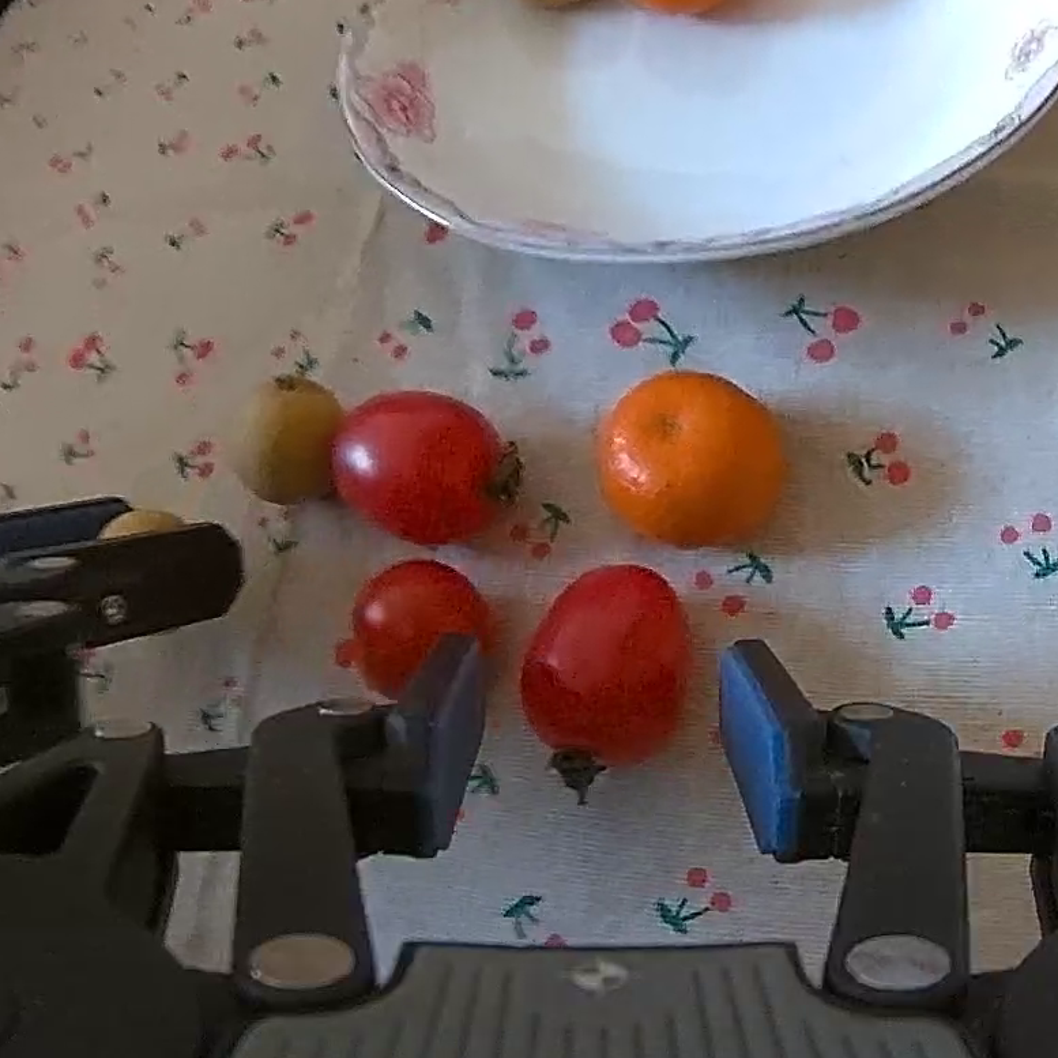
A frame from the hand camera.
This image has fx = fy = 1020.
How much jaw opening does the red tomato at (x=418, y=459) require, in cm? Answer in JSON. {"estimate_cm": 3.7}
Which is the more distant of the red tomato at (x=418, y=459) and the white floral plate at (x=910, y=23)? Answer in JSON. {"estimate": "white floral plate"}
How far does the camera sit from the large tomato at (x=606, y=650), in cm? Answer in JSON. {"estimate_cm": 16.8}
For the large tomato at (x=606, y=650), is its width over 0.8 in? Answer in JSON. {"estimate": true}
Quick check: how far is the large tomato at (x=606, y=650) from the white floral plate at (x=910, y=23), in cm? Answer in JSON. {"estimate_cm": 17.1}
